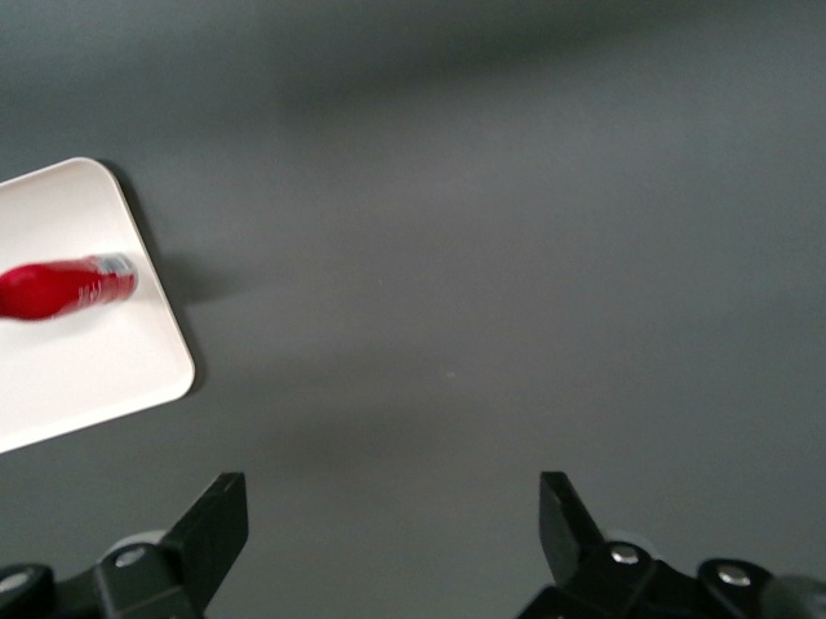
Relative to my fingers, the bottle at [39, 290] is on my left.
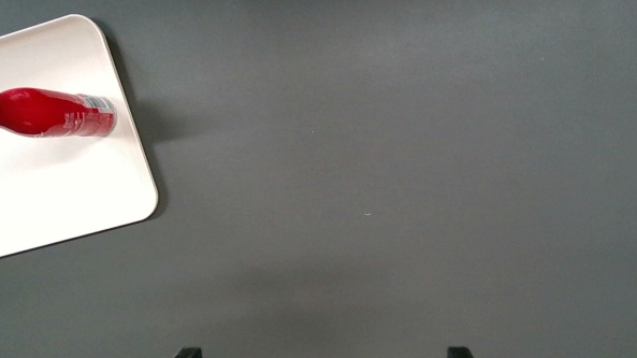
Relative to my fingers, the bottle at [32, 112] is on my left.
